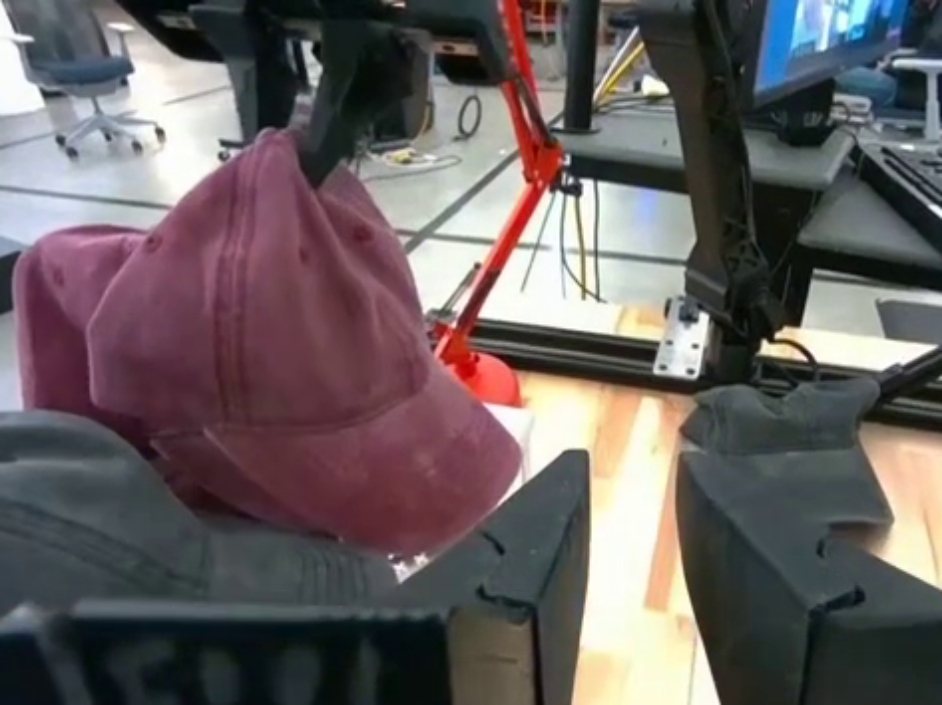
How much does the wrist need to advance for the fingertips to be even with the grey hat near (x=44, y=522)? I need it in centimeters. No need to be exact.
Around 9 cm.
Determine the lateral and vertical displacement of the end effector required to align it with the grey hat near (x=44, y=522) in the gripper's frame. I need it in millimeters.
189 mm to the left, then 70 mm down.
